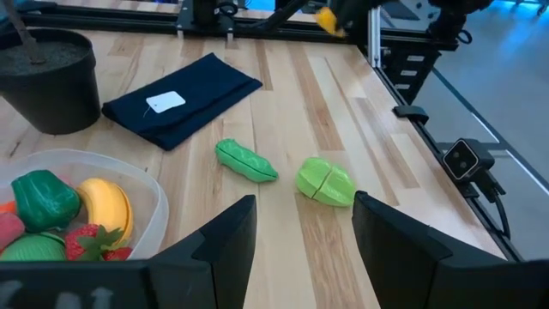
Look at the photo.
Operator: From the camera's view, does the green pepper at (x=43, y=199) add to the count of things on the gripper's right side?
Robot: No.
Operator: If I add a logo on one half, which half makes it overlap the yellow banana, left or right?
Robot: Left.
